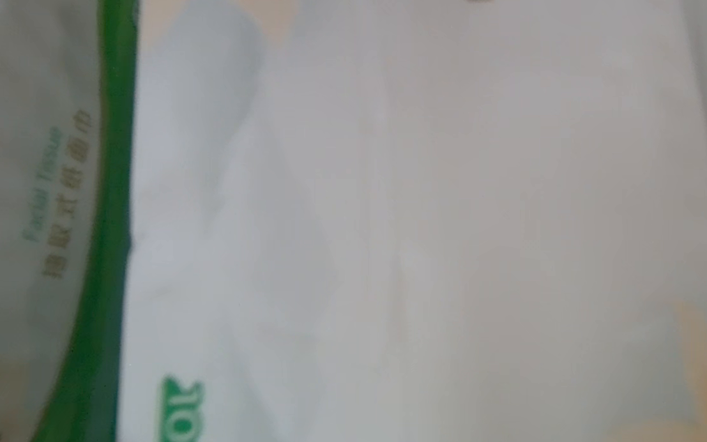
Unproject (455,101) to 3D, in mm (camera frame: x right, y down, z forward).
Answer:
(15, -16, 62)

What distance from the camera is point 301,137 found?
0.067m

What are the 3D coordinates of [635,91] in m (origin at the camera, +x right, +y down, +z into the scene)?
(0.039, -0.017, 0.054)

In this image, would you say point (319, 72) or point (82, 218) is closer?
point (319, 72)

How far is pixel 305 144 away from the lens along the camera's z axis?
0.067 metres

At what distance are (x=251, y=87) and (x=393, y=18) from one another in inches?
0.92

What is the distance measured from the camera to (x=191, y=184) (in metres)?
0.069

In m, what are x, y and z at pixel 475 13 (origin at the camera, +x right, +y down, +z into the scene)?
(0.018, -0.028, 0.063)

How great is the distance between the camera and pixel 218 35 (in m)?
0.073

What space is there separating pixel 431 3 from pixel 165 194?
47 millimetres

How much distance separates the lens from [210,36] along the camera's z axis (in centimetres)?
7.4

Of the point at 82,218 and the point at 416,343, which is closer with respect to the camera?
the point at 416,343

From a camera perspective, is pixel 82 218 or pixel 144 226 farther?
pixel 82 218

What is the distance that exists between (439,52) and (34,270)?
8.0cm

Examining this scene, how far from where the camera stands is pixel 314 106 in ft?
0.222

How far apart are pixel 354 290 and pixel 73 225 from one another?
0.067 metres

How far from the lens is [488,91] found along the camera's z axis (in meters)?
0.061

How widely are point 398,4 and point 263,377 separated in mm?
53

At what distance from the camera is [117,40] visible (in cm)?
11.4

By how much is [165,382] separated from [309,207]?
30mm

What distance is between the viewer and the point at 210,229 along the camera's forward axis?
0.067 m
